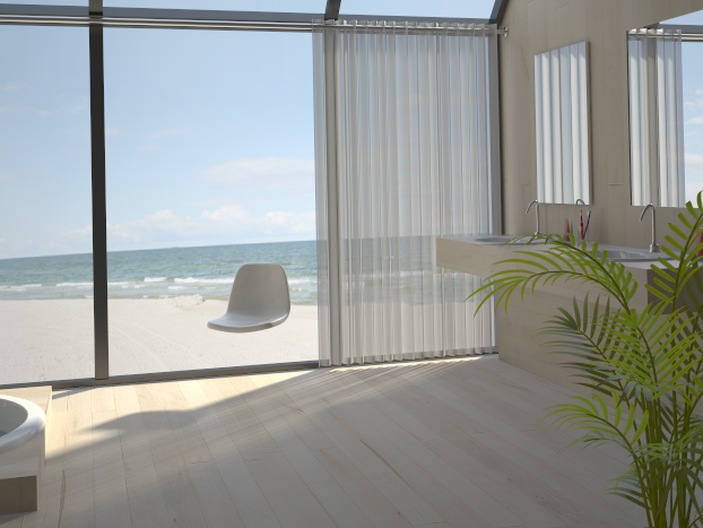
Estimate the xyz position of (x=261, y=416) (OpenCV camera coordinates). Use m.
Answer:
(-0.43, 0.73, 4.98)

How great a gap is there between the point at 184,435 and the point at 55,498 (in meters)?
0.90

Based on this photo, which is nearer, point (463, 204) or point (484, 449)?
point (484, 449)

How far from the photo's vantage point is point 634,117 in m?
4.78

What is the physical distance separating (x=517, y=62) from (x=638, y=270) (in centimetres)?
257

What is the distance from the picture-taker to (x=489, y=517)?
3433mm

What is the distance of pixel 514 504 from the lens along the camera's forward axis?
3.55 meters

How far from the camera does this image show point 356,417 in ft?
16.0

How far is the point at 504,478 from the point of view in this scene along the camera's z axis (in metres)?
3.85

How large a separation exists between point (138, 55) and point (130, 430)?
38.9 ft

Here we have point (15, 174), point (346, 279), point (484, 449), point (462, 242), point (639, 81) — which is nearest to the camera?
point (484, 449)

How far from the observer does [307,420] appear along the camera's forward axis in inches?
192

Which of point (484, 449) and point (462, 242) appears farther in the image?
point (462, 242)

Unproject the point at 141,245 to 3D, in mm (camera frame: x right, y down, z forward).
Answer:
(-3279, -299, 15961)

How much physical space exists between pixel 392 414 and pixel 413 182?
5.65ft

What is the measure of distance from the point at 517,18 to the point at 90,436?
344 centimetres

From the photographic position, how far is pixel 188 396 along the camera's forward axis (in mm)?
5505

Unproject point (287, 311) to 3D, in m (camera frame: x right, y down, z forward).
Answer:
(-0.35, 0.26, 5.63)

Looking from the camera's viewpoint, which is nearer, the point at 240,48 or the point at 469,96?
the point at 469,96

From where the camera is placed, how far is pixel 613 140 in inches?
197

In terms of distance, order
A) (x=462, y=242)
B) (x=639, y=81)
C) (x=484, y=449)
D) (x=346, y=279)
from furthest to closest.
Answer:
(x=346, y=279), (x=462, y=242), (x=639, y=81), (x=484, y=449)

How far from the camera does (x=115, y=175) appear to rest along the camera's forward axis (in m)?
15.8

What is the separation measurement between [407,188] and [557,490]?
2.76m
